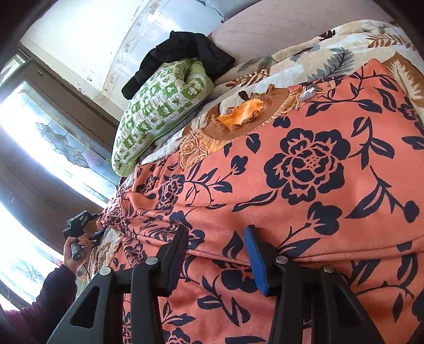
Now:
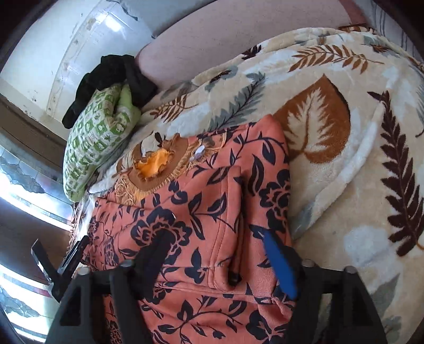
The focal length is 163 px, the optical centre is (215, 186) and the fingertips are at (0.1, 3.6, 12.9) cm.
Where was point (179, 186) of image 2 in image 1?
[289, 120]
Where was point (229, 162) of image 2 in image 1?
[352, 93]
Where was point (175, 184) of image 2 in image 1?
[283, 119]
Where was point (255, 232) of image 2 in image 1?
[413, 143]
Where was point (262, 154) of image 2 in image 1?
[383, 86]
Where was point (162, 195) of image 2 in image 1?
[263, 133]
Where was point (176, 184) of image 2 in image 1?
[285, 119]
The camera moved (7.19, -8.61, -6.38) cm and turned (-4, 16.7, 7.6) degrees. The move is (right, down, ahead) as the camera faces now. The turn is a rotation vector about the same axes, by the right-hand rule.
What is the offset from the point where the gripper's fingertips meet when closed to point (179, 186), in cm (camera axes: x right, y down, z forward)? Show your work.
Match in image 1: (289, 120)
Lens distortion: too large to triangulate
Estimated depth ≈ 21.8 cm
Right of the camera = (x − centre x) × depth ÷ focal length = (179 − 215) × 21.8 ÷ 163 = -4.8 cm
Down from the camera = (y − centre y) × depth ÷ focal length = (186 − 186) × 21.8 ÷ 163 = 0.0 cm
Offset = (right, down, depth) − fingertips = (-4.8, 0.0, 21.8) − (0.1, 3.6, 12.9) = (-4.9, -3.6, 8.9) cm
Would the fingertips close on that exact spot? no
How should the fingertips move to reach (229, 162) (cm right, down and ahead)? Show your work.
Match in image 1: (352, 93)
Lens distortion: too large to triangulate
Estimated depth ≈ 18.5 cm
Right of the camera = (x − centre x) × depth ÷ focal length = (229 − 215) × 18.5 ÷ 163 = 1.6 cm
Down from the camera = (y − centre y) × depth ÷ focal length = (162 − 186) × 18.5 ÷ 163 = -2.7 cm
Offset = (right, down, depth) − fingertips = (1.6, -2.7, 18.5) − (0.1, 3.6, 12.9) = (1.5, -6.3, 5.6) cm
Would the fingertips close on that exact spot? no
